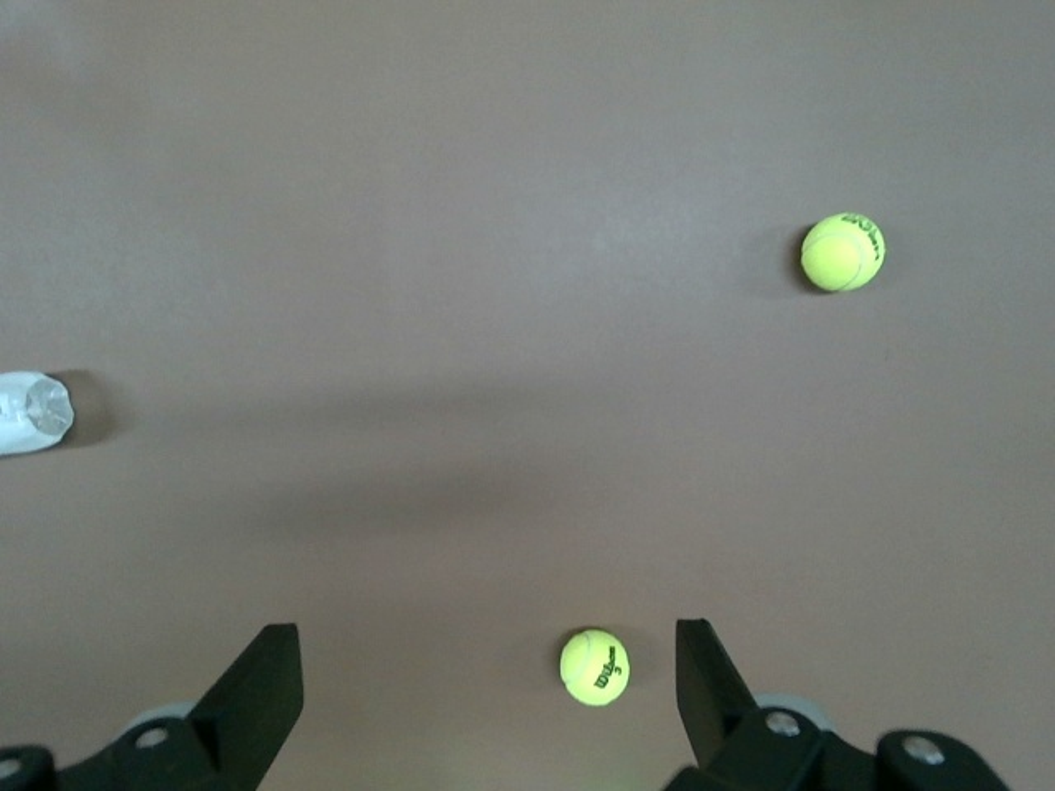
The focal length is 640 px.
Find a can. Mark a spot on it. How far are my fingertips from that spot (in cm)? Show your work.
Where the fingertips would meet: pixel (489, 630), depth ≈ 16.4 cm
Can: pixel (30, 412), depth ≈ 57.6 cm
Forward = object depth - fingertip depth = 57.6 - 16.4 = 41.2 cm
Right of the fingertips ≈ -44.6 cm
Down from the fingertips ≈ -4.6 cm
Total distance = √(forward² + right² + down²) = √(41.2² + (-44.6)² + (-4.6)²) = 60.9 cm
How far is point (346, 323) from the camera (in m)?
0.61
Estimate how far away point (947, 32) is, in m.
0.56
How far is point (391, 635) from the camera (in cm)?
66.6
